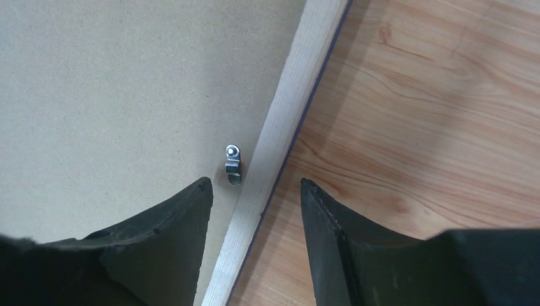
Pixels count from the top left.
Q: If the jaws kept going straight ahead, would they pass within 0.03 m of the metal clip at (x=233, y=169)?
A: Yep
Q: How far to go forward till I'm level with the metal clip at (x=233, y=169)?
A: 1.1 cm
